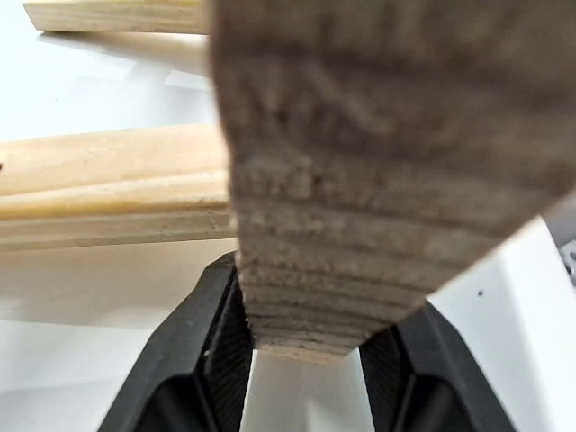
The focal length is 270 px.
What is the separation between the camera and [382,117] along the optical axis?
31mm

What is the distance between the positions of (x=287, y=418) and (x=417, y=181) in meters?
0.079

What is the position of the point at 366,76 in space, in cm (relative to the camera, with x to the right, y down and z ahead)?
(0.8, -1.7, 2.9)

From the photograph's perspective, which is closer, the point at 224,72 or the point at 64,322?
the point at 224,72

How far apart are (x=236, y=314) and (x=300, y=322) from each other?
0.61 inches

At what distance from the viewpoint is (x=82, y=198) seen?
8.0 cm

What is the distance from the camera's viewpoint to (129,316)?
9.6 cm

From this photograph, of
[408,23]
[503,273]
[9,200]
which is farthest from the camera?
[503,273]

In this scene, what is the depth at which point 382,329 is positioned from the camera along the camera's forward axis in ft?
0.209

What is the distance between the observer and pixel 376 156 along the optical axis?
0.034 m

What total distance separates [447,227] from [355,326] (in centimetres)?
3.3

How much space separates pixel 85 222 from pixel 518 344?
156 mm

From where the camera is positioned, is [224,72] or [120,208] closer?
[224,72]

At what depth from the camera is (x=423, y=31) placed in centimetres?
2.6

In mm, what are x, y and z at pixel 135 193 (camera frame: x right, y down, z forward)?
(-48, -12, 81)

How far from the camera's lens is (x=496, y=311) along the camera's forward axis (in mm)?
109

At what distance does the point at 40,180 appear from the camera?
0.083 meters

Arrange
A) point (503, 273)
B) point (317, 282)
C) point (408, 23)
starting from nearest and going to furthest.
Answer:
point (408, 23) → point (317, 282) → point (503, 273)

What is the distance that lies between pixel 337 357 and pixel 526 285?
92 millimetres

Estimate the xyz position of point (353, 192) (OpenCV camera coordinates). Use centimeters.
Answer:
(0.8, -0.6, 3.8)

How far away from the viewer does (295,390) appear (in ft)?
0.280

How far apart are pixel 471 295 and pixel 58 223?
15.0cm

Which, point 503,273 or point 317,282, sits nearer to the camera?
point 317,282
